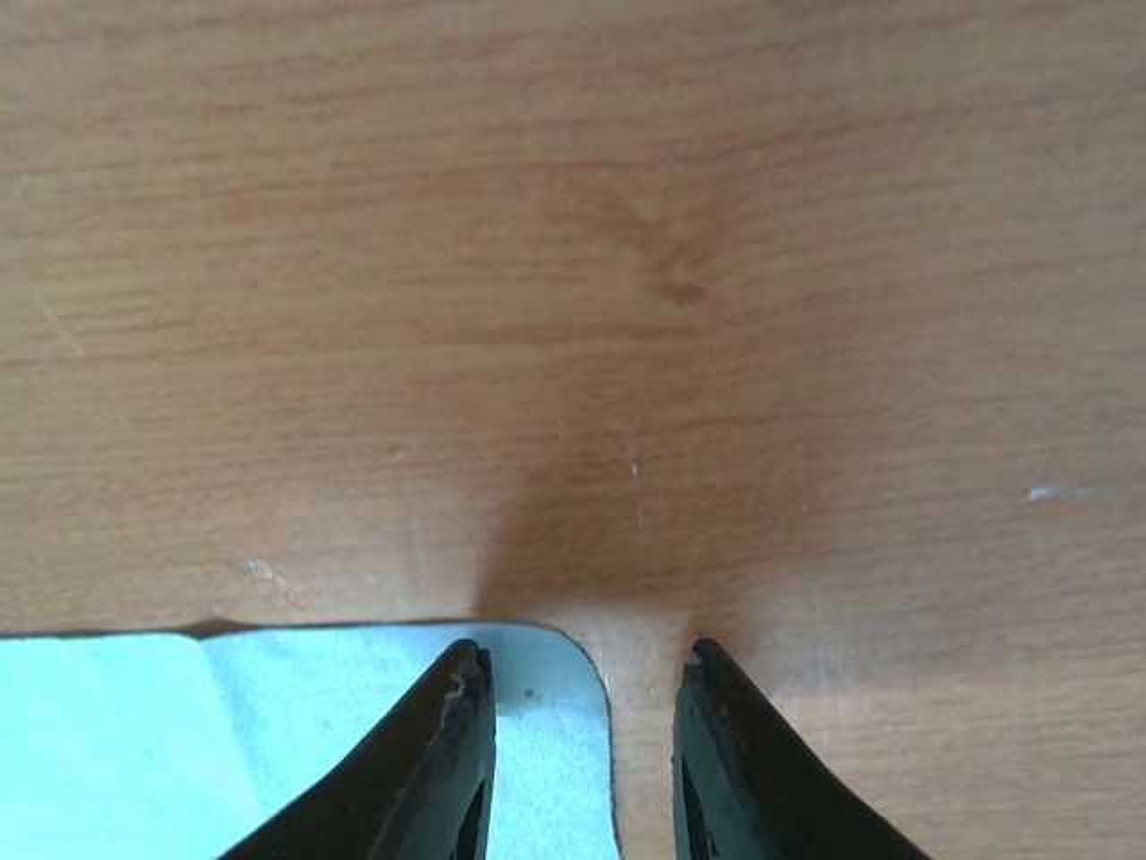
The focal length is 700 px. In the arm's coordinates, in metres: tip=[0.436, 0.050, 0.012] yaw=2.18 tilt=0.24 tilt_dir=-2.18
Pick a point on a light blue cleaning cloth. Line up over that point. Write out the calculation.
Light blue cleaning cloth: at (153, 744)
Where the gripper would land: (584, 660)
Error right in the image: about -0.068 m
Error up in the image: about -0.019 m
Image right, in the arm's axes = (cos(yaw), sin(yaw)) = (cos(2.18), sin(2.18)) = (-0.572, 0.820)
Image up, in the arm's axes = (-sin(yaw), cos(yaw)) = (-0.820, -0.572)
Move = error right * image right + error up * image up = -0.068 * (-0.572, 0.820) + (-0.019) * (-0.820, -0.572) = (0.054, -0.045) m
Target = tip + move = (0.436, 0.050) + (0.054, -0.045) = (0.490, 0.005) m
Length of the move = sqrt(0.054^2 + (-0.045)^2) = 0.070 m
Lined up before the move (within 0.02 m)? 0.070 >= 0.02, so no
